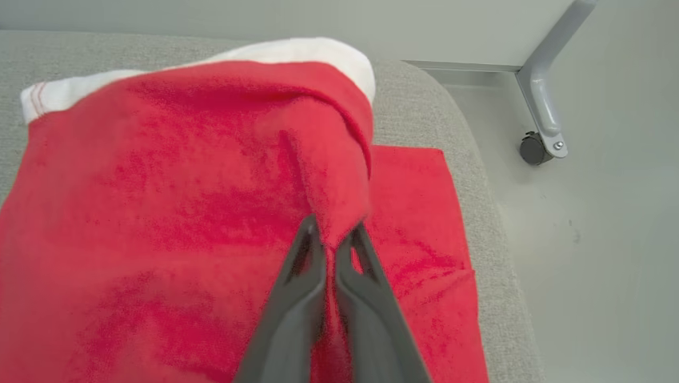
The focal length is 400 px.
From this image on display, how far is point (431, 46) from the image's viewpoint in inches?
28.56

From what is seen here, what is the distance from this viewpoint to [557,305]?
69.8 cm

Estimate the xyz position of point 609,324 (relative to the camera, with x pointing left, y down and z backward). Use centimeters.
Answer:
(-45.9, 22.6, -69.2)

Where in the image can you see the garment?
(140,225)

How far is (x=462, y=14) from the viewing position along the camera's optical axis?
0.670m

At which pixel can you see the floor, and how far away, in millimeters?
(667, 265), 710 millimeters

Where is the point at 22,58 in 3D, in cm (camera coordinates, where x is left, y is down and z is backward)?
(20.8, -8.7, -24.4)

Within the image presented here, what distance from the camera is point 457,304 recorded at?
220 millimetres

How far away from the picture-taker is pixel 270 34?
0.648m

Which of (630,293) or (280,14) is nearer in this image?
(280,14)

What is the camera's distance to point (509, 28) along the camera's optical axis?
0.711 meters

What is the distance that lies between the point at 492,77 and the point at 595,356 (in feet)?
1.717

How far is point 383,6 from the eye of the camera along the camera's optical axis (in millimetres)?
635

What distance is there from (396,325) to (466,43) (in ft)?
2.467

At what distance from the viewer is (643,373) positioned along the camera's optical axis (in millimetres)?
671

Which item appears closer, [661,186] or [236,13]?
[236,13]

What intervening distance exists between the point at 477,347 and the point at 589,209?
0.635 metres

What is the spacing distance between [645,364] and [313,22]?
2.608ft

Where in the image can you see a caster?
(533,147)
